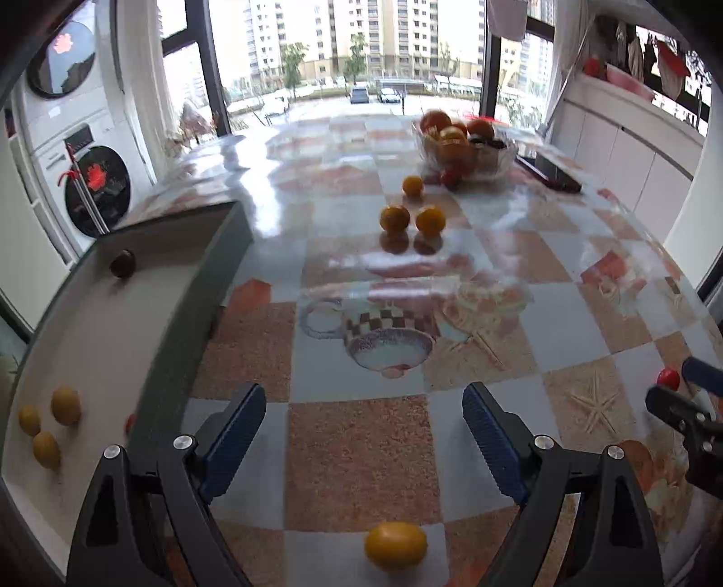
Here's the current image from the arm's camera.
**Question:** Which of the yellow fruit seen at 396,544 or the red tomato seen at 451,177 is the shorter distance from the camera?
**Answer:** The yellow fruit

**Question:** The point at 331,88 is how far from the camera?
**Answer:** 256.0 centimetres

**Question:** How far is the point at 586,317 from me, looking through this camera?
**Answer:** 14.6 centimetres

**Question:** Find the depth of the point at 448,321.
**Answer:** 15.1 centimetres

